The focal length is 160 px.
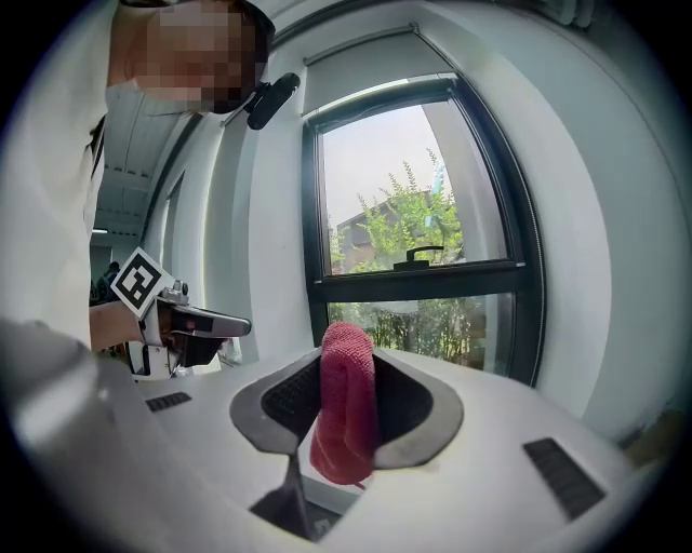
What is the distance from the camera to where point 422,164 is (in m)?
0.567

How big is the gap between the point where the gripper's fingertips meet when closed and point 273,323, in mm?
378

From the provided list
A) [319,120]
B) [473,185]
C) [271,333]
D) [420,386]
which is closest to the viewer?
[420,386]

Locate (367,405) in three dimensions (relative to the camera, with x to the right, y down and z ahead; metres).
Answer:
(0.010, 0.073, 0.073)

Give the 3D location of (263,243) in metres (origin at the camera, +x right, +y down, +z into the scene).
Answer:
(-0.232, -0.075, 0.410)

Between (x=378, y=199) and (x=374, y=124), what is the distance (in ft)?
1.325

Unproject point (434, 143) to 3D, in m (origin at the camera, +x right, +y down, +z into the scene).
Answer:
(0.360, -0.544, 0.540)

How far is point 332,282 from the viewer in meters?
0.586

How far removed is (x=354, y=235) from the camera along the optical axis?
0.667m

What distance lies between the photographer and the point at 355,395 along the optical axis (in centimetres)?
7.4

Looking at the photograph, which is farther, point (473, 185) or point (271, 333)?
point (473, 185)

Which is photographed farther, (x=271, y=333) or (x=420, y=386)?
(x=271, y=333)

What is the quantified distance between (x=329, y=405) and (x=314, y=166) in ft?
2.472

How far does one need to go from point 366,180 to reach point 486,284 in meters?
0.596

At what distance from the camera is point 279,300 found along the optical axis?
1.472 ft

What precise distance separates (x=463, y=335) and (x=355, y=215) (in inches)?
25.45

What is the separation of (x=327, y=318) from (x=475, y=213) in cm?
73.1

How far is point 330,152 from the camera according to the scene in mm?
690

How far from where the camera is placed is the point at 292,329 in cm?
48.3

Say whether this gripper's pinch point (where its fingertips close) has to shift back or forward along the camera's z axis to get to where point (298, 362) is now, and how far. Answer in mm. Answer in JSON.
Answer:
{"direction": "back", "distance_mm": 30}

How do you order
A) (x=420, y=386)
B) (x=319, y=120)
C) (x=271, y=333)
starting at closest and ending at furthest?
(x=420, y=386) < (x=271, y=333) < (x=319, y=120)

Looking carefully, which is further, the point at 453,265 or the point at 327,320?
the point at 327,320

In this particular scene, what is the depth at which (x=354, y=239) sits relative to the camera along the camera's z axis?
26.28 inches

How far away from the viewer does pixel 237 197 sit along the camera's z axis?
0.395 metres

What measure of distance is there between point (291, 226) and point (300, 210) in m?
0.097

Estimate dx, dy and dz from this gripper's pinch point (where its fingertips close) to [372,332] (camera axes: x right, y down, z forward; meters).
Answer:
(0.105, 0.203, 0.550)

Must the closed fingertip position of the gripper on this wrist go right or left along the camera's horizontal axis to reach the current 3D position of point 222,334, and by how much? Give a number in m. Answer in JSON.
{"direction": "left", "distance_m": 0.153}
